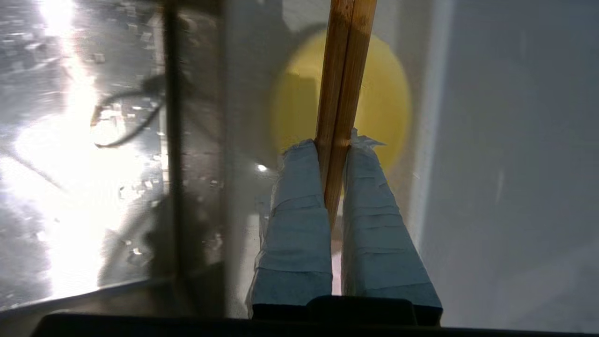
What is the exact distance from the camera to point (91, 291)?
39.5cm

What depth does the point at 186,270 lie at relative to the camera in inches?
16.72

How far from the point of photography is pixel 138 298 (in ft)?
1.355

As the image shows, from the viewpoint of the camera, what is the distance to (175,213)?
1.402 ft

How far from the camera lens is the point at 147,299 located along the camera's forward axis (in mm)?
415

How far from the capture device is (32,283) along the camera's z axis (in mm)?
366

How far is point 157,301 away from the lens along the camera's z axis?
0.417 metres
